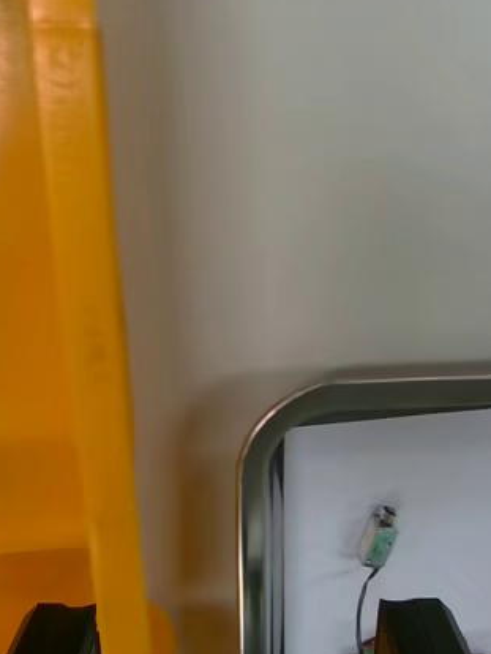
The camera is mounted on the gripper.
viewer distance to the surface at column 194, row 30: 22 centimetres.
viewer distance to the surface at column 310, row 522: 27 centimetres.
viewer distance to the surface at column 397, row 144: 24 centimetres.
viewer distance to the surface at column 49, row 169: 16 centimetres.
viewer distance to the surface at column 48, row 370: 24 centimetres.
